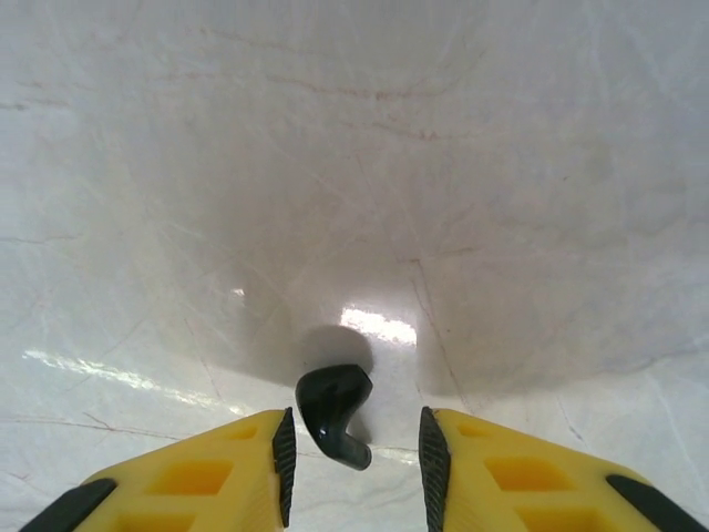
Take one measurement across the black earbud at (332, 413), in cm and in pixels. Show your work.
Physical span ≈ 2.2 cm
Opposite edges: (332, 458), (334, 365)
Span in the image = sqrt((334 - 332)^2 + (458 - 365)^2) = 93 px
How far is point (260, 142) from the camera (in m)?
0.077
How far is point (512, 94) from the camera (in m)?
0.071
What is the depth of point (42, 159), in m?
0.082
